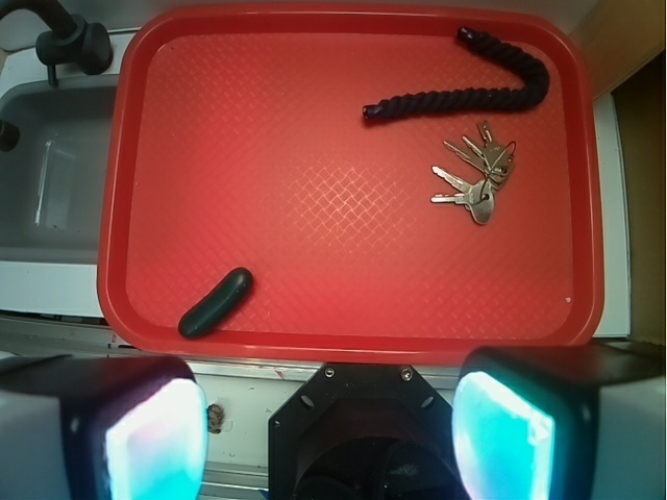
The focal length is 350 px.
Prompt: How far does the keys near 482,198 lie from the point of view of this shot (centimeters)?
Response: 28.9 cm.

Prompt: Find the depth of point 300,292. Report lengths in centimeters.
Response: 28.7 cm.

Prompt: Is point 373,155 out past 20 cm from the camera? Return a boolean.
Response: True

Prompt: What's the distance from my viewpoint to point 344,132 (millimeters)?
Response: 299 mm.

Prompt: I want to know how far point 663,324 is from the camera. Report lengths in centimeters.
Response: 25.0 cm.

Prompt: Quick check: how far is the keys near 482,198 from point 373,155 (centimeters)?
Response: 9.9 cm.

